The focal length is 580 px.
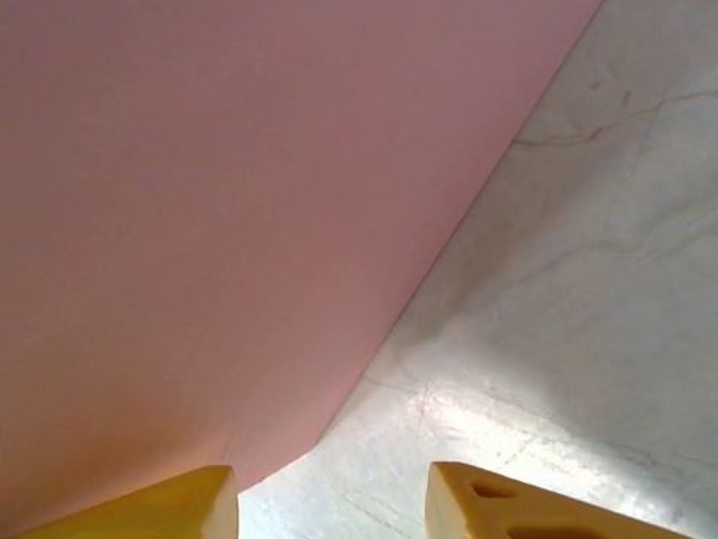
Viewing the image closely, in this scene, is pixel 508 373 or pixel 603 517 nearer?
pixel 603 517

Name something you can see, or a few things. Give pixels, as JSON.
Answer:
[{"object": "paper box", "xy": [151, 142]}]

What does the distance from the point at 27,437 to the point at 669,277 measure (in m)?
0.093

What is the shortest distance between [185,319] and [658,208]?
74mm

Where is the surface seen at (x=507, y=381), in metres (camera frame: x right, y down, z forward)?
(0.028, 0.021, 0.113)

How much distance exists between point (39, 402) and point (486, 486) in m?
0.059

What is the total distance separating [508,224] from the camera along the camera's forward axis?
108 mm

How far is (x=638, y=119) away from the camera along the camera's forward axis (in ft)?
0.309

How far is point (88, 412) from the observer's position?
0.217 feet

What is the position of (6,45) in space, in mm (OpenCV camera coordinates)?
(-24, -15, 38)

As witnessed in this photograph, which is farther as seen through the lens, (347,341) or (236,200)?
(347,341)

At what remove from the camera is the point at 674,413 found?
9.6cm

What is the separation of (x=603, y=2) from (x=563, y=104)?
1.6 centimetres

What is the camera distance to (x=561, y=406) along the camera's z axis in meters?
0.107

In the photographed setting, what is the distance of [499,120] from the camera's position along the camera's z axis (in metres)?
0.096

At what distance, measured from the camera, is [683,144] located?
0.299 ft

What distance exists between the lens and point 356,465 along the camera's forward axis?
137 mm

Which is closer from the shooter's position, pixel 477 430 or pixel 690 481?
pixel 690 481
